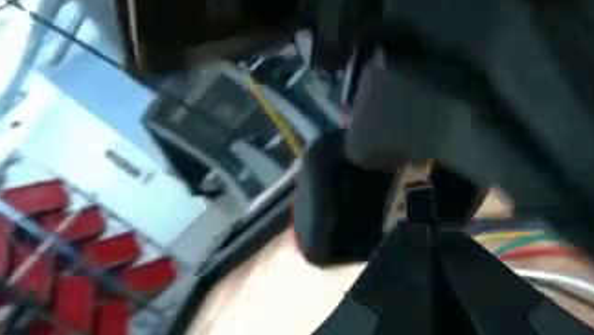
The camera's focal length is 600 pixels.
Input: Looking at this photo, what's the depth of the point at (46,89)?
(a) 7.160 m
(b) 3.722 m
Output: (b)
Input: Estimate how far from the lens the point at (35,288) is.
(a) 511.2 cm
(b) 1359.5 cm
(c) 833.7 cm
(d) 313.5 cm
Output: (d)
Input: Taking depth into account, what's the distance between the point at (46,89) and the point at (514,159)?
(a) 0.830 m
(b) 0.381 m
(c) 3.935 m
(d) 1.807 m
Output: (c)
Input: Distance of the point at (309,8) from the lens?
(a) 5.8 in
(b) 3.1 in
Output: (a)
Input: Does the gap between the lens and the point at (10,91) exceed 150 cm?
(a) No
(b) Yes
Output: (b)
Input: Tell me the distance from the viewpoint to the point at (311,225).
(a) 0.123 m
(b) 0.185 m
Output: (b)
